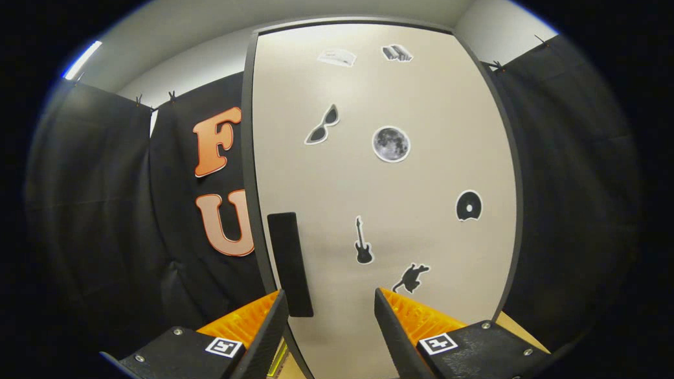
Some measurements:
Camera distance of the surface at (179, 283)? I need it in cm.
69.5 centimetres.
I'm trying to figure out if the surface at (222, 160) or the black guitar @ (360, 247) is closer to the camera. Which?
The black guitar @ (360, 247).
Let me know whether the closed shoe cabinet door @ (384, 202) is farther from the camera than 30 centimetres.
No.
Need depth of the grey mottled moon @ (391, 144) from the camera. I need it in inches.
9.0 inches.
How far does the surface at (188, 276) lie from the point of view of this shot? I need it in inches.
29.0 inches.
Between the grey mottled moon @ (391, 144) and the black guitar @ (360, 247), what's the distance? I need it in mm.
136 millimetres.
